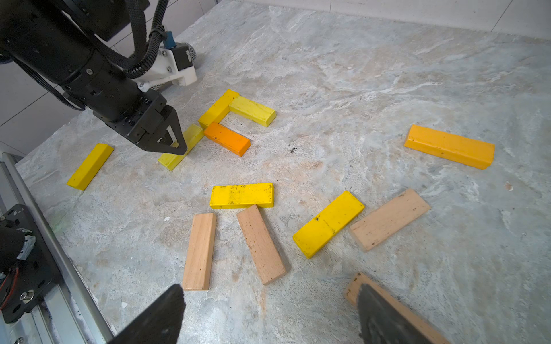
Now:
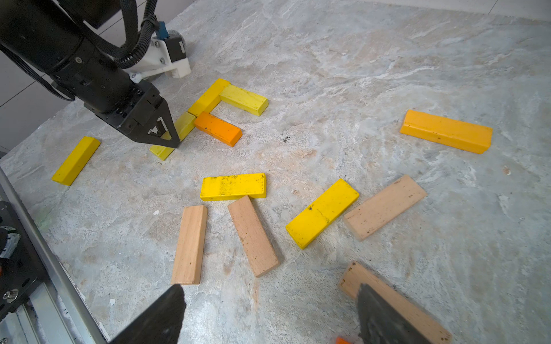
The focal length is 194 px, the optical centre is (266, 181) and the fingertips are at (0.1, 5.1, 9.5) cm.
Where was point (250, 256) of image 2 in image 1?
[257, 264]
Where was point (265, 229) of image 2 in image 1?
[272, 238]
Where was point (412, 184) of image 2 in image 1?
[416, 198]
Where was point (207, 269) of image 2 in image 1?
[216, 275]
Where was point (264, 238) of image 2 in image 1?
[272, 247]
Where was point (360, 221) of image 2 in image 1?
[365, 233]
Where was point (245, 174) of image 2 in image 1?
[253, 183]
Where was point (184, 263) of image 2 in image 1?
[194, 269]
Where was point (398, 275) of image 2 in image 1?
[402, 286]
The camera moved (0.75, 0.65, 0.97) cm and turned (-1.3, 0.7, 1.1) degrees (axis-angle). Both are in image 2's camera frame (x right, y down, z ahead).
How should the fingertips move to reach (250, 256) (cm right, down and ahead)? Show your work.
Match in image 1: (257, 264)
Lens distortion: small
Corrected for the turn = (257, 264) rotated by (1.3, -0.7, -1.1) degrees = (256, 259)
Parallax in x = 256 - 250 = 6 px, too small to triangulate
Depth ≈ 21.8 cm
Right of the camera ≈ -1.9 cm
Down from the camera ≈ 7.8 cm
Offset = (right, down, depth) - fingertips = (-1.9, 7.8, 21.8) - (0.1, 5.1, 9.5) = (-2.0, 2.7, 12.3) cm
If I closed now, would that point be between the fingertips? no
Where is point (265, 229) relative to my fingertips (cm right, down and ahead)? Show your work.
Match in image 1: (272, 238)
Lens distortion: small
Corrected for the turn = (272, 238) rotated by (1.3, -0.7, -1.1) degrees = (271, 233)
Parallax in x = 271 - 265 = 6 px, too small to triangulate
Depth ≈ 23.2 cm
Right of the camera ≈ -0.2 cm
Down from the camera ≈ 5.4 cm
Offset = (right, down, depth) - fingertips = (-0.2, 5.4, 23.2) - (0.1, 5.1, 9.5) = (-0.3, 0.3, 13.7) cm
If I closed now, would that point be between the fingertips? no
